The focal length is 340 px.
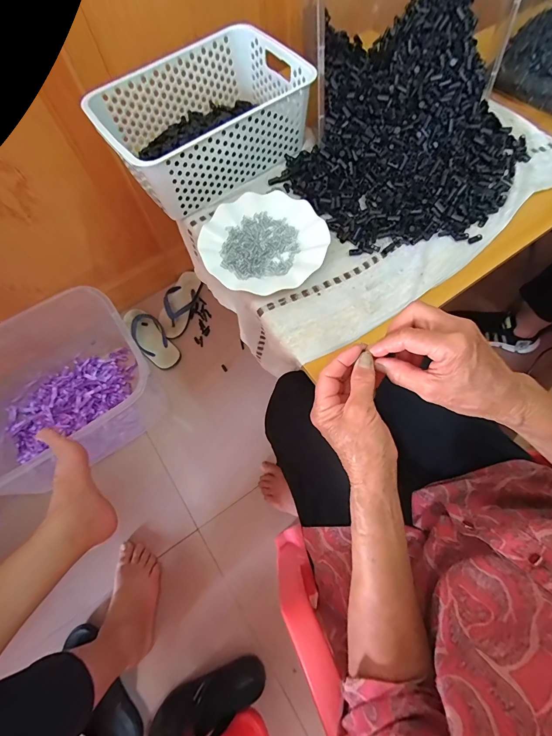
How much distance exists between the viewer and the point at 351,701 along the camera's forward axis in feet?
0.935

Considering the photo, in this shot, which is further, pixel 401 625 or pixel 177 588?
pixel 177 588

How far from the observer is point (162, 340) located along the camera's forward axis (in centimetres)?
100.3

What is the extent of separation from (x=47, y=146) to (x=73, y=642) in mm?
985

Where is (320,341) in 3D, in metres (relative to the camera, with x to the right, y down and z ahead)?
(0.060, -0.036, 0.455)

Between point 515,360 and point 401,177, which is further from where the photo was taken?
point 515,360

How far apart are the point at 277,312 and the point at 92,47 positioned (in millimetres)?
564

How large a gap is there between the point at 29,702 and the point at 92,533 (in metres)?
0.203

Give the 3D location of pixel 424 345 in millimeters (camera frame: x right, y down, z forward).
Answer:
(132, -20, 298)

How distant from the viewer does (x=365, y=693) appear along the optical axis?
28.2 cm

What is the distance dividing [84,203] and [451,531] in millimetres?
901

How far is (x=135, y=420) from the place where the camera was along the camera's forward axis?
90.1 cm

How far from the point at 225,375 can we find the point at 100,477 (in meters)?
0.405

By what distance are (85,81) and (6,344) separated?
2.124ft

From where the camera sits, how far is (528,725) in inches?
7.59

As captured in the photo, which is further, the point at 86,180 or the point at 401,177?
the point at 86,180

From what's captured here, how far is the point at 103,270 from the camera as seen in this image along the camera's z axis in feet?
3.074

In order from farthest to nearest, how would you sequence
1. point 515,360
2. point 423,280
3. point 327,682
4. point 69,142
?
point 515,360 > point 69,142 > point 423,280 > point 327,682

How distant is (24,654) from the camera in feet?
2.173

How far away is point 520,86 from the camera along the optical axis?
23.55 inches

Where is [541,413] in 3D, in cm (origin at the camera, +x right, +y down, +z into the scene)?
(22.9, 3.9, 29.0)

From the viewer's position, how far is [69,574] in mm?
841

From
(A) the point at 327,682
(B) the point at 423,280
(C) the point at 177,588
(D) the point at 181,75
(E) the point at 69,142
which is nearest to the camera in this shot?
(A) the point at 327,682
